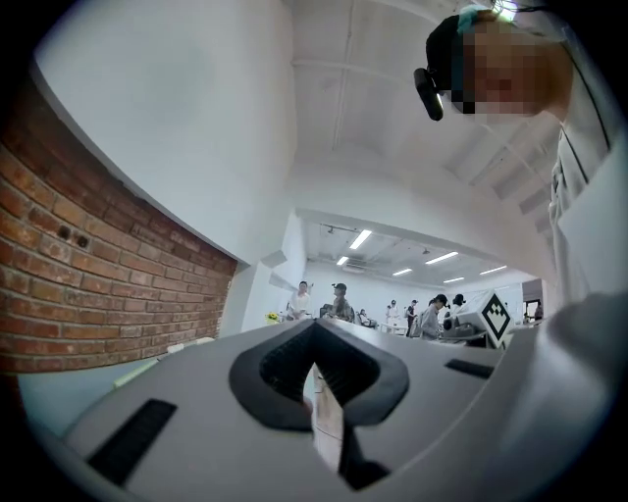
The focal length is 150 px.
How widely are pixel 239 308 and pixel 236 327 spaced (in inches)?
6.62

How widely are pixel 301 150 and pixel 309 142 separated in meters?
0.15

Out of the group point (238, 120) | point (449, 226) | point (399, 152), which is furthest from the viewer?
point (399, 152)

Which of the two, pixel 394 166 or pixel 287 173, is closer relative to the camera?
pixel 287 173

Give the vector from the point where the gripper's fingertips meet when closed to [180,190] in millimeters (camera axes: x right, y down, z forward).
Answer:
(-505, -269, 318)

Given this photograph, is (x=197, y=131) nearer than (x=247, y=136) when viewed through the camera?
Yes

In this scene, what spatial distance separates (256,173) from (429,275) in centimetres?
656.3

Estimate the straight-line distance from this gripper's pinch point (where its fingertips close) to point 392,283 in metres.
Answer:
6.44

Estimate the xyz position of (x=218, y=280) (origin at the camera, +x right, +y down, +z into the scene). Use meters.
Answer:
(-0.705, 0.248, 0.992)

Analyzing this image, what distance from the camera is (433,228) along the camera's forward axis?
1.54 m

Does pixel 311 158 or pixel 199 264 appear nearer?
pixel 199 264

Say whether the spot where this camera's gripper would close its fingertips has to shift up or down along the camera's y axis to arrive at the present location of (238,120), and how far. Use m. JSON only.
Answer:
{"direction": "up", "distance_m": 0.742}

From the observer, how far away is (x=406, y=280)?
534.5cm

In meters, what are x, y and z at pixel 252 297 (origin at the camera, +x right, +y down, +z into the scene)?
(-0.527, 0.438, 1.222)

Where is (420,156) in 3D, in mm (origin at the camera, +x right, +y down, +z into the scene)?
(1577, -1344, 1688)

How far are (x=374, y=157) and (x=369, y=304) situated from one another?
5.13 metres

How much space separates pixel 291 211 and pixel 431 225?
5.515 feet

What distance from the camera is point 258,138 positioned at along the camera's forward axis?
2.794 ft

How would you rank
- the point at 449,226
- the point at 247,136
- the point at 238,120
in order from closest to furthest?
the point at 238,120 → the point at 247,136 → the point at 449,226

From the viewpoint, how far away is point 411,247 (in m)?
3.90

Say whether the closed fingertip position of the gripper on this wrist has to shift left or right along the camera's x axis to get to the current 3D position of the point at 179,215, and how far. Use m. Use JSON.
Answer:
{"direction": "left", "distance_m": 0.524}

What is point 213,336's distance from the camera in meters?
0.96

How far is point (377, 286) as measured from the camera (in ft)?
18.13

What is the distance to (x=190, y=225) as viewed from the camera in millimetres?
527

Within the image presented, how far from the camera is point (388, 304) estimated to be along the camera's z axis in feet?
17.27

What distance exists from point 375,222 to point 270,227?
3.588ft

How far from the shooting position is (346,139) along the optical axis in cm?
177.9
